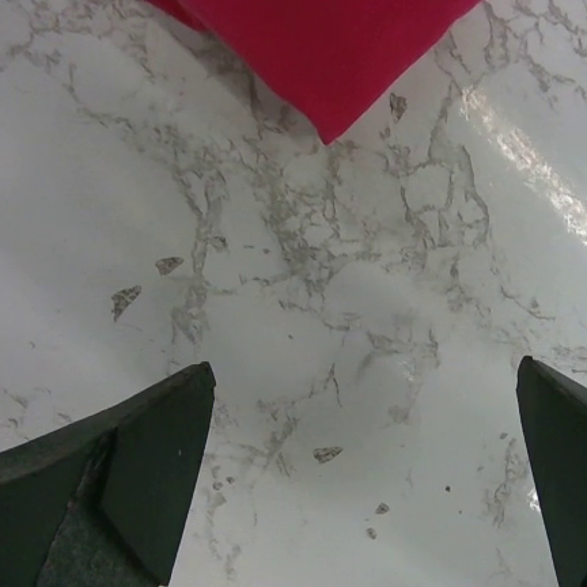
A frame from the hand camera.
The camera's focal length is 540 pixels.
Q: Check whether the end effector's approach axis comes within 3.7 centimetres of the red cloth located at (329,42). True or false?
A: false
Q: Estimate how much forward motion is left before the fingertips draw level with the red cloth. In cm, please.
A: 7 centimetres
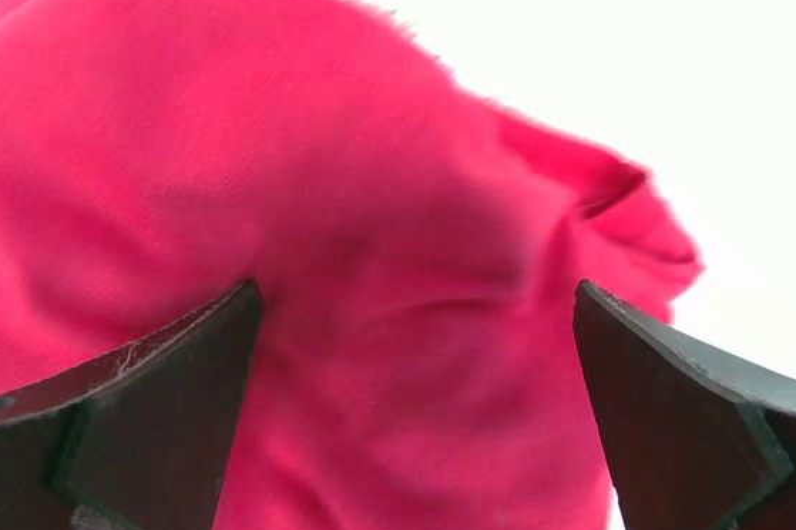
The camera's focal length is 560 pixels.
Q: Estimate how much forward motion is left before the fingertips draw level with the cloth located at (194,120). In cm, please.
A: 2 centimetres
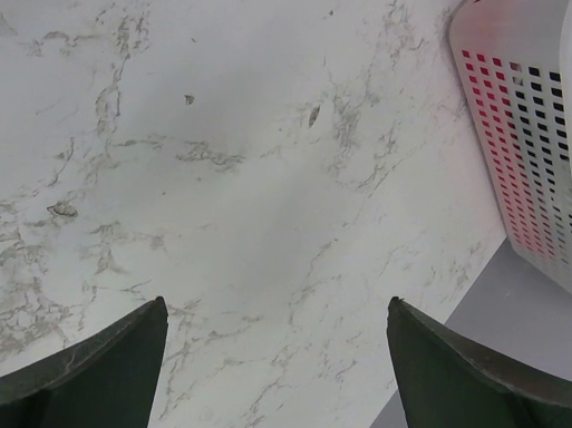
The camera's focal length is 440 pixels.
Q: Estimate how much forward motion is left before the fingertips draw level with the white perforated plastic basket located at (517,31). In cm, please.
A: 16 centimetres
